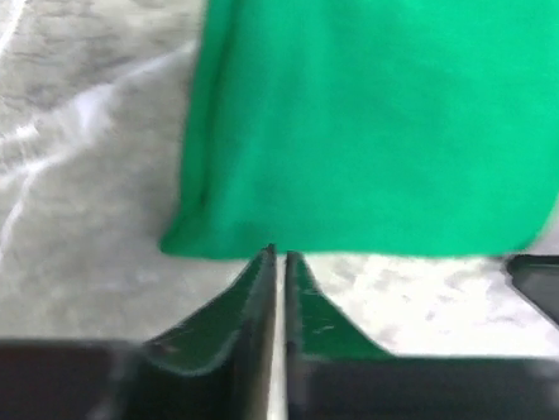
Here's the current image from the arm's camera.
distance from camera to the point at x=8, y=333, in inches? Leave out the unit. 6
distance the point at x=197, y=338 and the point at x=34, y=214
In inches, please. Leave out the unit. 4
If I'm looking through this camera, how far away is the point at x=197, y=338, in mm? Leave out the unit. 82
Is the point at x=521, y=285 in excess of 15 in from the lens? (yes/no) No
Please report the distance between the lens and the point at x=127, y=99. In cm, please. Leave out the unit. 15
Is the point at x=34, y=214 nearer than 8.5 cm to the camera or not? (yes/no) No
